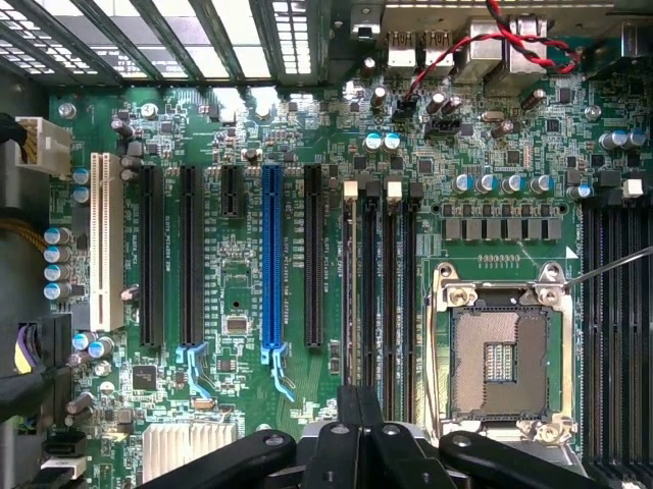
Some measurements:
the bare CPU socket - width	48 millimetres
